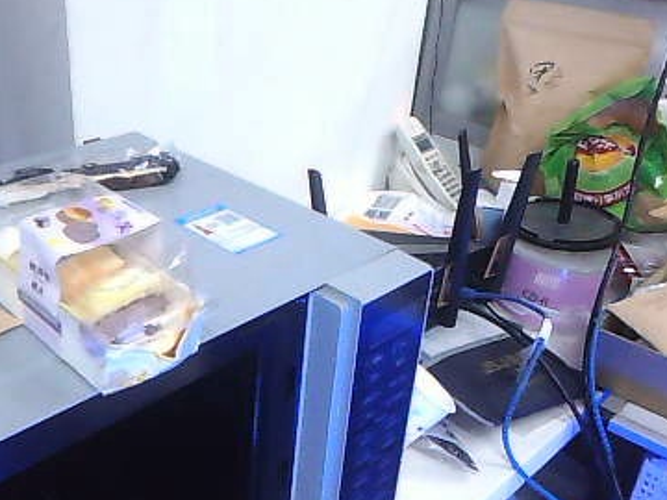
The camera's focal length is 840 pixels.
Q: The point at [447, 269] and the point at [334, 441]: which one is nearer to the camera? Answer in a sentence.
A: Checking the point at [447, 269] against the point at [334, 441], the one with less depth is the point at [334, 441].
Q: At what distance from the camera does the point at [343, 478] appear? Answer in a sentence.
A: The scene depth at the point at [343, 478] is 58 cm.
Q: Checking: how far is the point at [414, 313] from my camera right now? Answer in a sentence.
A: The point at [414, 313] lies at roughly 56 cm from the camera.
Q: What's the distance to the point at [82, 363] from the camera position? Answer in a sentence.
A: The range from the camera to the point at [82, 363] is 40 cm.
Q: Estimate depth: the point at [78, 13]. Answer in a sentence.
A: In this image, the depth of the point at [78, 13] is roughly 76 cm.
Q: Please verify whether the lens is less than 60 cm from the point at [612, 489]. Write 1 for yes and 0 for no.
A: 0
